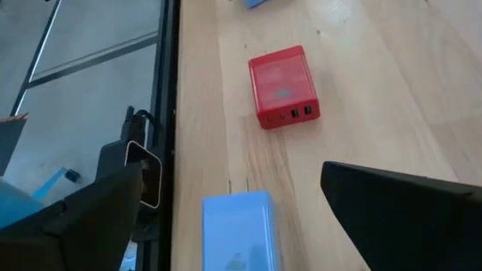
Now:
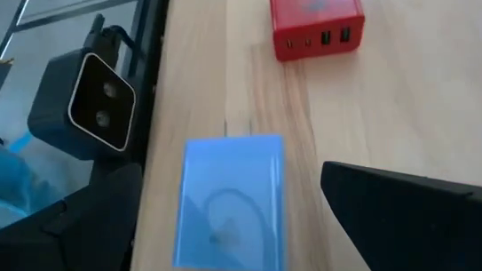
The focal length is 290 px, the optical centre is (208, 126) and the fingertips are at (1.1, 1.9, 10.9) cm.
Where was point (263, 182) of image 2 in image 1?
[259, 226]
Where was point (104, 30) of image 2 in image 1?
[134, 117]
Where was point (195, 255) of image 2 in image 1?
out of view
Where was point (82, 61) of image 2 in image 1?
[126, 149]
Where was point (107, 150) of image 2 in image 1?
[147, 209]
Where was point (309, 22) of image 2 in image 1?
[281, 105]
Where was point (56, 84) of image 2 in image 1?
[110, 168]
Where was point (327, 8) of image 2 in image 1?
[292, 94]
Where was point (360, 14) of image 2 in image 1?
[315, 98]
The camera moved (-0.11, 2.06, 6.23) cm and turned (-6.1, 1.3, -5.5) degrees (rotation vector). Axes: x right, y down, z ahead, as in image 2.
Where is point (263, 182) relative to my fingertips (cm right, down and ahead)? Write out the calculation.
Match in image 1: (259, 226)
Lens distortion: small
Without the rotation = (259, 226) rotated by (6.1, -1.3, 5.5) degrees = (243, 196)
Shift in x = 243 − 263 = -20 px
Pixels from centre = 243 − 208 = 35 px
Depth = (focal length × move right − pixels from centre × move ahead) ÷ shift = (290 × (-0.11) − 35 × 6.23) ÷ (-20) = (-31.9 − 218.05) ÷ (-20) = -249.95 ÷ (-20) = 12.5 cm
Right of the camera = (x − centre x) × depth ÷ focal length = (263 − 208) × 12.5 ÷ 290 = 2.4 cm
Down from the camera = (y − centre y) × depth ÷ focal length = (182 − 126) × 12.5 ÷ 290 = 2.4 cm
Offset = (right, down, depth) − fingertips = (2.4, 2.4, 12.5) − (1.1, 1.9, 10.9) = (1.3, 0.5, 1.6) cm
Would the fingertips close on that exact spot? maybe
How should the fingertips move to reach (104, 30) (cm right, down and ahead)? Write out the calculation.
Match in image 1: (134, 117)
Lens distortion: small
Without the rotation = (134, 117) rotated by (6.1, -1.3, 5.5) degrees = (129, 78)
Shift in y = 78 − 30 = 48 px
Pixels from centre = 78 − 126 = -48 px
Depth = (focal length × move down − pixels from centre × move ahead) ÷ shift = (290 × 2.06 − (-48) × 6.23) ÷ 48 = (597.4 − (-299.04)) ÷ 48 = 896.44 ÷ 48 = 18.7 cm
Right of the camera = (x − centre x) × depth ÷ focal length = (104 − 208) × 18.7 ÷ 290 = -6.7 cm
Down from the camera = (y − centre y) × depth ÷ focal length = (30 − 126) × 18.7 ÷ 290 = -6.2 cm
Offset = (right, down, depth) − fingertips = (-6.7, -6.2, 18.7) − (1.1, 1.9, 10.9) = (-7.8, -8.1, 7.8) cm
Would the fingertips close on that exact spot? no
